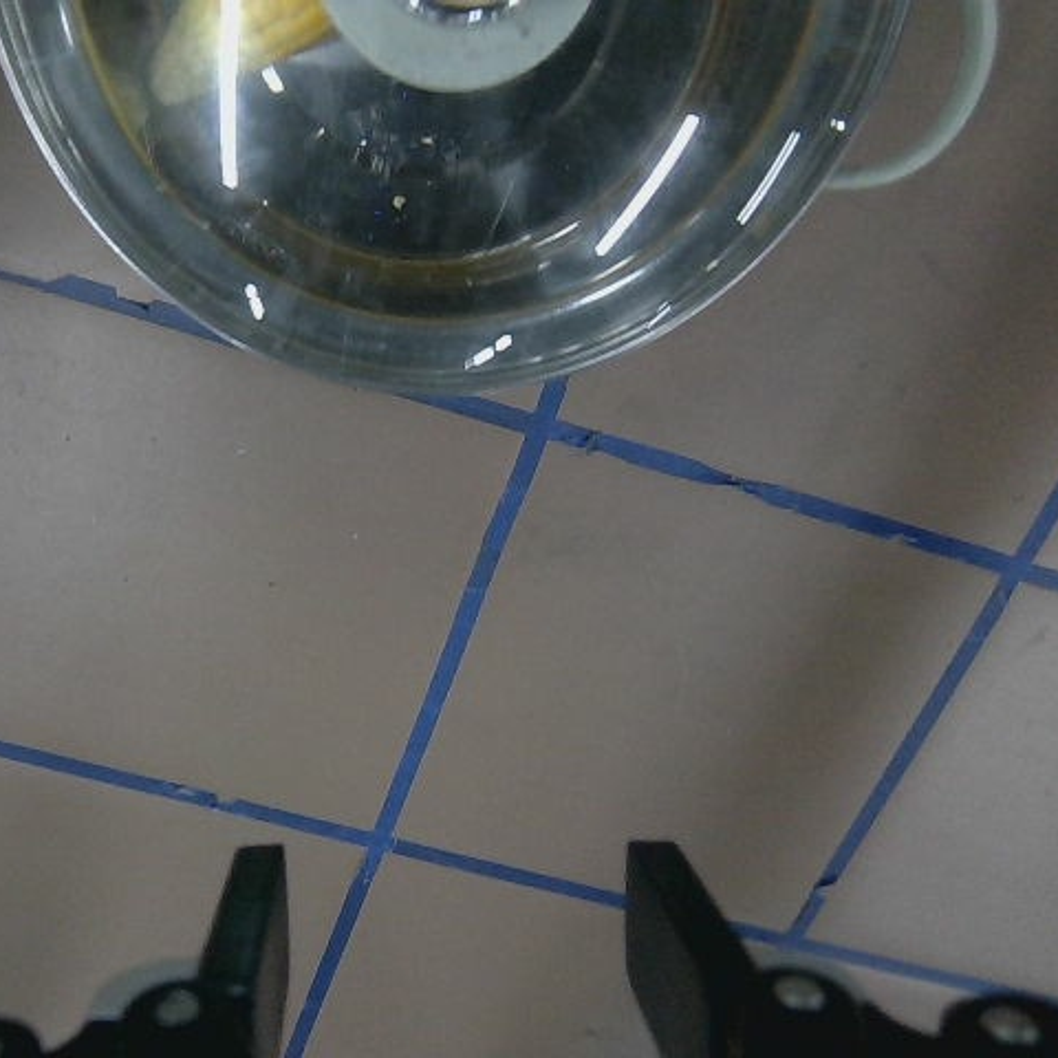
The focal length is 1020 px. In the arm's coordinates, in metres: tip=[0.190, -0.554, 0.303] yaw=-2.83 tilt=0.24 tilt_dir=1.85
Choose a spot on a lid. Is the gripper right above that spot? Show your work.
Lid: pixel (395, 245)
Where the gripper would land: (412, 435)
Error right in the picture ≈ -0.007 m
Error up in the picture ≈ 0.084 m
Picture right, in the arm's axes = (cos(yaw), sin(yaw)) = (cos(-2.83), sin(-2.83)) = (-0.952, -0.307)
Picture up, in the arm's axes = (-sin(yaw), cos(yaw)) = (0.307, -0.952)
Move = error right · picture right + error up · picture up = -0.007 · (-0.952, -0.307) + 0.084 · (0.307, -0.952) = (0.032, -0.078) m
Goal = tip + move = (0.190, -0.554) + (0.032, -0.078) = (0.222, -0.632) m
Length of the move = √(0.032² + (-0.078)²) = 0.084 m
Lined up (within 0.02 m)? 0.084 ≥ 0.02, so no
